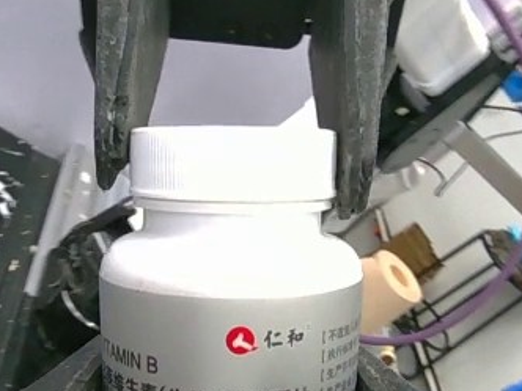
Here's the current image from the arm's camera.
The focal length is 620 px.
**Planning a pinch grasp on the white round cap: how wide is it?**
Close to 12 mm.

**Measure how far the white round cap at x=187, y=162 and the bottle at x=228, y=299 are from each other.**
approx 23 mm

**How long is the white round cap at its longest point?**
35 mm.

